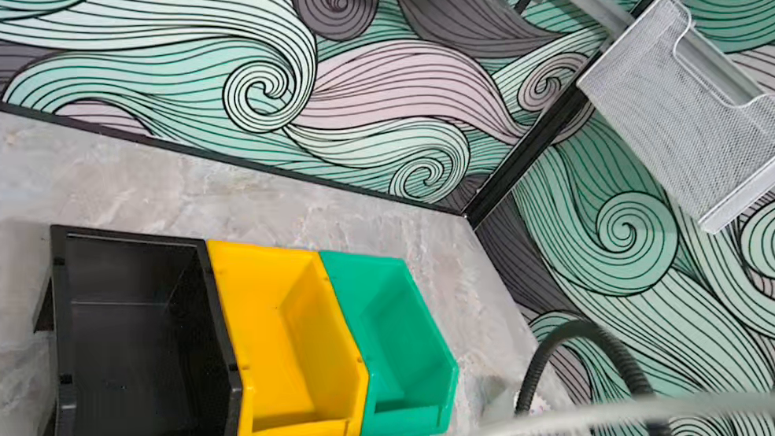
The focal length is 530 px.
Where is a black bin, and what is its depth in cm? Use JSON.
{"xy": [140, 423], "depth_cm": 41.6}
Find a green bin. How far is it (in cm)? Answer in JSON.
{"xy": [413, 367], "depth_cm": 58.8}
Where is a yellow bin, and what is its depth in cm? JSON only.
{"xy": [303, 370], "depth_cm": 53.3}
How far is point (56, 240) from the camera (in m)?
0.39
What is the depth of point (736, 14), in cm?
72.3
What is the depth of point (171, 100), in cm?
65.8
